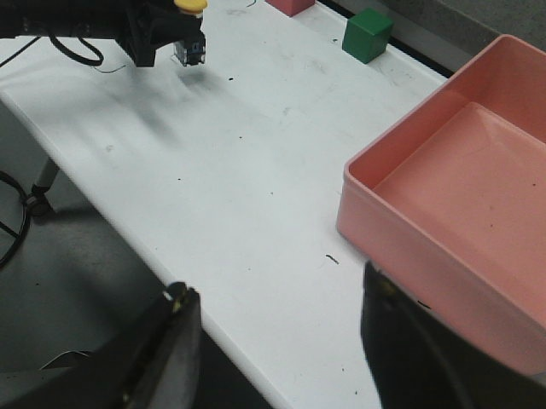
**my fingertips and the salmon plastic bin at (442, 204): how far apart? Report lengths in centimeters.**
42 centimeters

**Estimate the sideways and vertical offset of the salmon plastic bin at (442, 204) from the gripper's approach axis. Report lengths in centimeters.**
19 centimeters to the right, 11 centimeters down

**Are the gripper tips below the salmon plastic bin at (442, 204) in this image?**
yes

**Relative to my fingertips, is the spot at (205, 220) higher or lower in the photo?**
higher

